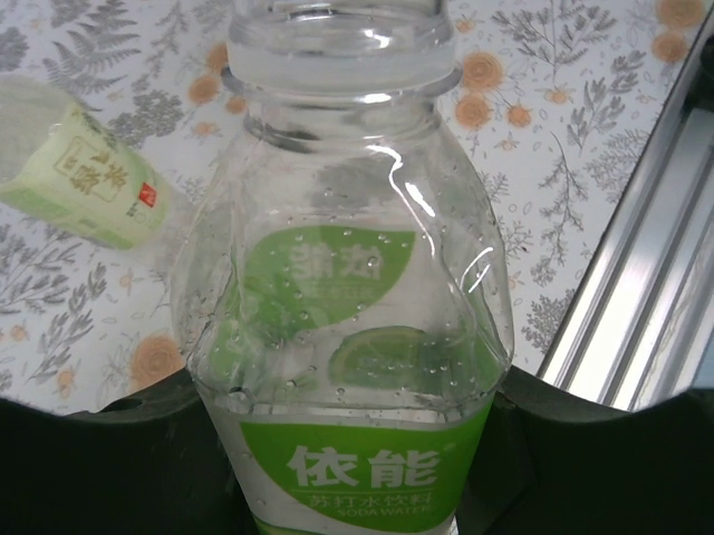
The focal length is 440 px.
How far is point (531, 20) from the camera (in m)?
0.391
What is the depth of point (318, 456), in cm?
7.3
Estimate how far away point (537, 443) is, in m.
0.063
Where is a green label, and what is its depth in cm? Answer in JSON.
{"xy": [385, 479], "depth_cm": 7.7}
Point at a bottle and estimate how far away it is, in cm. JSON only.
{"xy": [70, 175], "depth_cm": 22.0}
